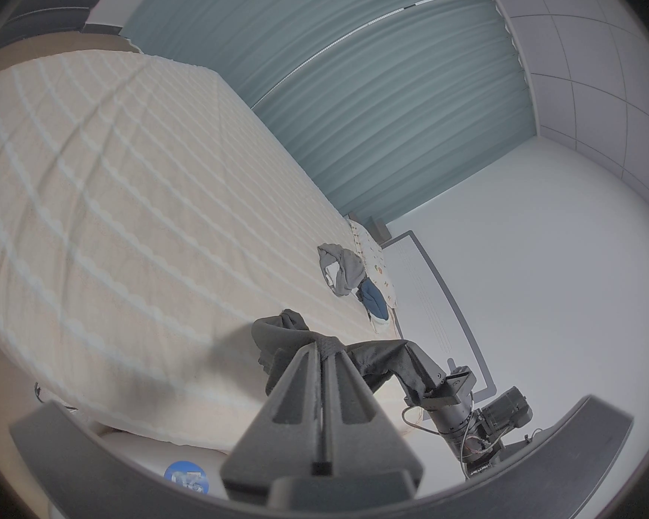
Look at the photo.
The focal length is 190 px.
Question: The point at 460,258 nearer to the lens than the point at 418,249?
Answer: Yes.

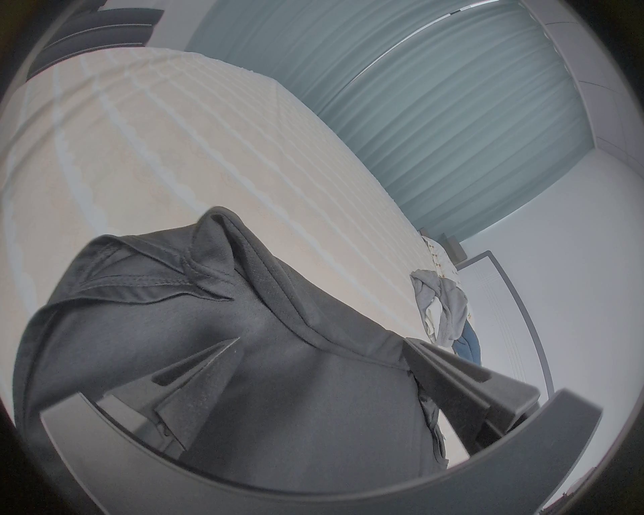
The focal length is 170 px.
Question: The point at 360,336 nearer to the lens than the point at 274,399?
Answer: No.

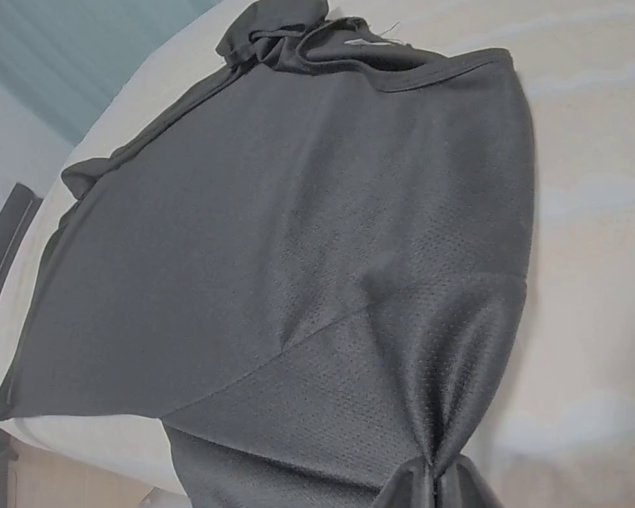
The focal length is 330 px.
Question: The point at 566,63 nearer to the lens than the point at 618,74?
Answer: No.

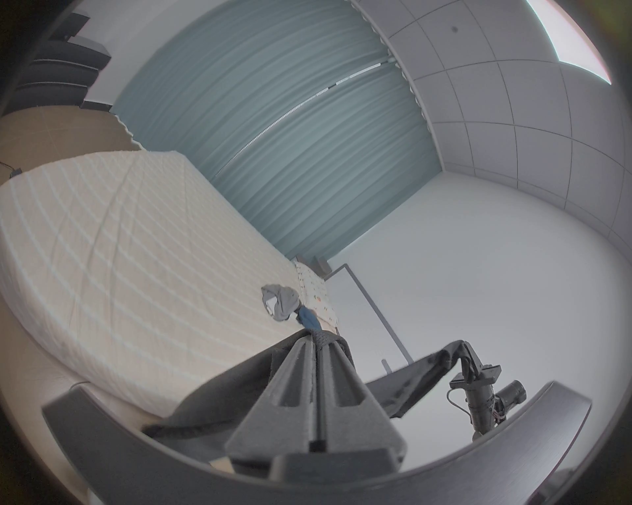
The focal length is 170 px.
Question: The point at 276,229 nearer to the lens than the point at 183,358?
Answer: No.

